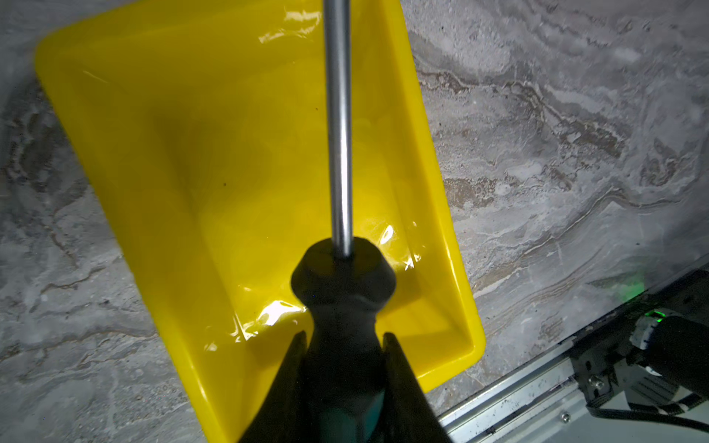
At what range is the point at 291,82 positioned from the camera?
19.9 centimetres

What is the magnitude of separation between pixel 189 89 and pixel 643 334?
48.3 cm

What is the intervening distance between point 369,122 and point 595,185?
251 mm

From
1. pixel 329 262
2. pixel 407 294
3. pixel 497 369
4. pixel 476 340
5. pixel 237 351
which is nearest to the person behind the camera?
pixel 329 262

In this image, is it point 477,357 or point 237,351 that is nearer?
point 477,357

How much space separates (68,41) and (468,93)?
0.268 m

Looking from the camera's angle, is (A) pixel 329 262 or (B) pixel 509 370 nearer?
(A) pixel 329 262

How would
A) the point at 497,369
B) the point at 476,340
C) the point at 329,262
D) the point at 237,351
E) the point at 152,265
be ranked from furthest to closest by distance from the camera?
1. the point at 497,369
2. the point at 237,351
3. the point at 476,340
4. the point at 152,265
5. the point at 329,262

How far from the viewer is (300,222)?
21.1 centimetres

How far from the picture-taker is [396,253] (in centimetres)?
22.7

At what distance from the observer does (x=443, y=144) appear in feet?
0.753

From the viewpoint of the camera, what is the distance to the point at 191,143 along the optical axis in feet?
0.628

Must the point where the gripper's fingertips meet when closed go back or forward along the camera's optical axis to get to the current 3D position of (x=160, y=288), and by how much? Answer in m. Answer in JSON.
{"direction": "forward", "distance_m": 0.038}

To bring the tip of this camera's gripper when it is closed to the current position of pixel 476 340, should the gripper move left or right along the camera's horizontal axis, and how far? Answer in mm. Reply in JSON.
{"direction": "right", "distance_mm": 84}

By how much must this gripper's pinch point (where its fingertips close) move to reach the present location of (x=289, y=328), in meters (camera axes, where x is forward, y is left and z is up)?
(0.124, 0.053, -0.044)

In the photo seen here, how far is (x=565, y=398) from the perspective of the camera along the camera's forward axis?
0.278 metres

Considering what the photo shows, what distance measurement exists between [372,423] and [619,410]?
1.232 ft

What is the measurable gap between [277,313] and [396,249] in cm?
11.7

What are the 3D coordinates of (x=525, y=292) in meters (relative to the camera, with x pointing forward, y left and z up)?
(0.259, -0.182, -0.077)

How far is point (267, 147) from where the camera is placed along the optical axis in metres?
0.201

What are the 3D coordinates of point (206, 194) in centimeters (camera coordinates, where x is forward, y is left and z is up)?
(19.6, 11.4, 1.4)

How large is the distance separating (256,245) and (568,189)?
311mm

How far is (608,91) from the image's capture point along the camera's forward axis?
0.253 meters

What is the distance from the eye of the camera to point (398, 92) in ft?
0.488

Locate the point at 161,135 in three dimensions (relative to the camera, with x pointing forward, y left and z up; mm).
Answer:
(183, 140, 54)

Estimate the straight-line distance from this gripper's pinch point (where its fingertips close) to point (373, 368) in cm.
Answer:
2.9
